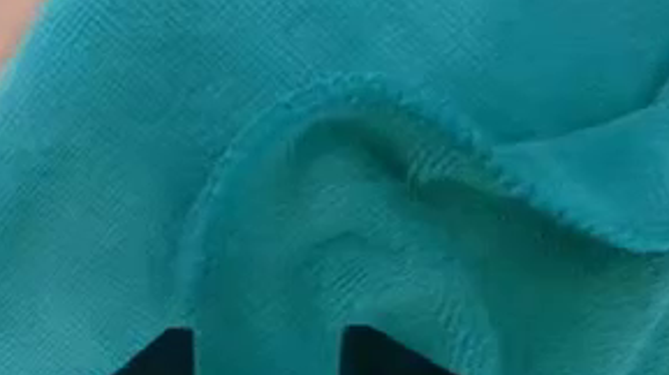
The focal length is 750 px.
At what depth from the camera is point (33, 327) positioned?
0.370ft

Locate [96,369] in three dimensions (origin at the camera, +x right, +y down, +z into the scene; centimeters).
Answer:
(-3.8, 2.9, 11.5)

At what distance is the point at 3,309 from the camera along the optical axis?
0.365 ft

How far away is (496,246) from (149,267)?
0.178ft

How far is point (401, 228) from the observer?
0.12 meters

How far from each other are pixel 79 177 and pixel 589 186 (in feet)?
0.25

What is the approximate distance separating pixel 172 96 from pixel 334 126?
25mm

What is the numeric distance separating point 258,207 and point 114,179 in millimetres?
22

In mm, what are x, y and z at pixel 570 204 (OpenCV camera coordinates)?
(35, 3, 121)

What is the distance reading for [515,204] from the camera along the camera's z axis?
0.397 ft

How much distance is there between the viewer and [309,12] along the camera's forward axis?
0.371 ft

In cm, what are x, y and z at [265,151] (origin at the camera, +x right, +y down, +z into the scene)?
(-1.1, -0.5, 11.4)

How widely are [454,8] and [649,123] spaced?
35 mm

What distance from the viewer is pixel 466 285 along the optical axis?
12.3cm

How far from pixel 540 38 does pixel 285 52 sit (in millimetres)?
39

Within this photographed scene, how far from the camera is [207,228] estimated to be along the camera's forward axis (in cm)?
11.5

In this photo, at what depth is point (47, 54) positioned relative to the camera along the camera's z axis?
106mm

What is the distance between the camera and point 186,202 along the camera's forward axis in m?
0.11
